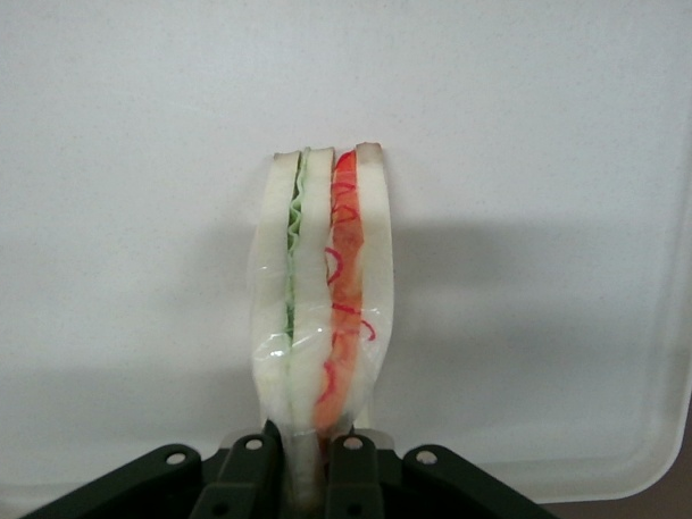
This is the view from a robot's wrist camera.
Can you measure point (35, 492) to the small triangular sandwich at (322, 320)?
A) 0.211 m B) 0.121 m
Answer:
A) 0.211 m
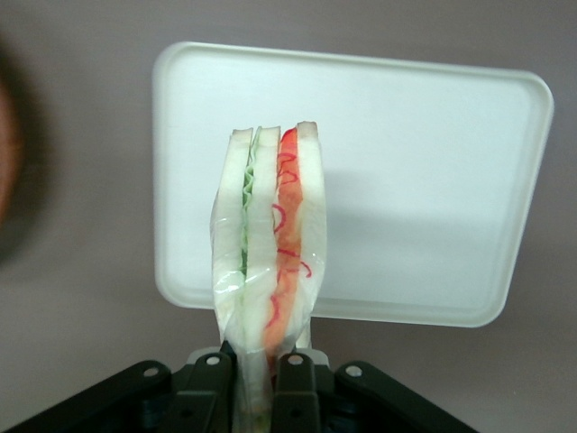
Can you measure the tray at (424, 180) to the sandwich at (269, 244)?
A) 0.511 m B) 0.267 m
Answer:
B) 0.267 m
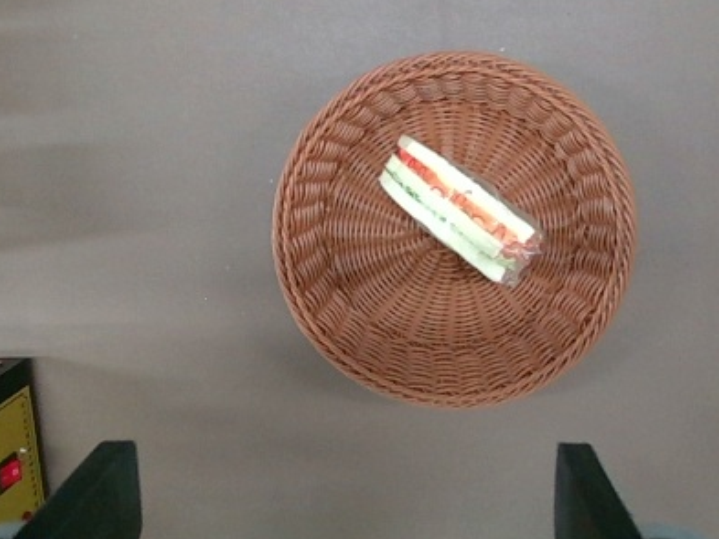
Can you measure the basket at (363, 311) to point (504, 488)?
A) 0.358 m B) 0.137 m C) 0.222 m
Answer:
C) 0.222 m
